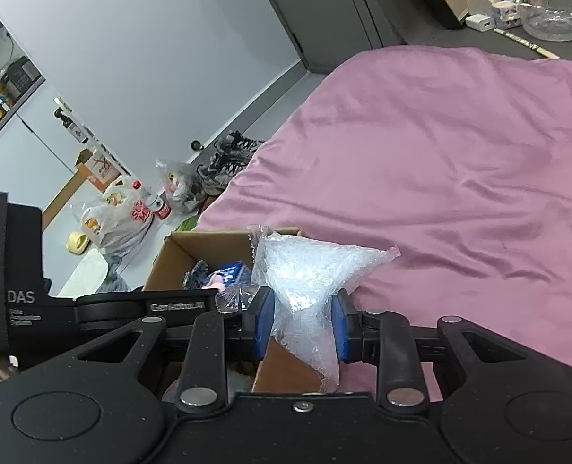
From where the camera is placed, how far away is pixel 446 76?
37.5 centimetres

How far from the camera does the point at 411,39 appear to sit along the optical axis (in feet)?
1.696

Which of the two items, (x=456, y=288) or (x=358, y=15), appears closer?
(x=456, y=288)

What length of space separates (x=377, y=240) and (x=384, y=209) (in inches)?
1.51

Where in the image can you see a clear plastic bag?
(307, 282)

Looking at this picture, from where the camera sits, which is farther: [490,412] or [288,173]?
[288,173]

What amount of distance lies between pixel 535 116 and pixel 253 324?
352 mm

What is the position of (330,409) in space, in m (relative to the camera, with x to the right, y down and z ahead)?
(0.007, 0.032, 0.057)

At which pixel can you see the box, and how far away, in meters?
(180, 246), 0.323 meters

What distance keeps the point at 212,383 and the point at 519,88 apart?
1.347 feet

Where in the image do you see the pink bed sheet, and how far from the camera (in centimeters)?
(482,164), 28.9 centimeters

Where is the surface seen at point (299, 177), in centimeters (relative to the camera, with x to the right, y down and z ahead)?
(1.6, -6.4, 40.7)

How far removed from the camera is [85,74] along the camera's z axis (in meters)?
1.012

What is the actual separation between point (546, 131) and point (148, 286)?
407 millimetres

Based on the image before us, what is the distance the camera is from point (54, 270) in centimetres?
164.4

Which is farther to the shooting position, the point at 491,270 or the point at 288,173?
the point at 288,173

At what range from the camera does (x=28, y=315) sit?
0.441 feet

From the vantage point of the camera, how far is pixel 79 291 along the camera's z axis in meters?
1.368

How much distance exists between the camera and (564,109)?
0.265 meters

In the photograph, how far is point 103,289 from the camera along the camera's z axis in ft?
4.211
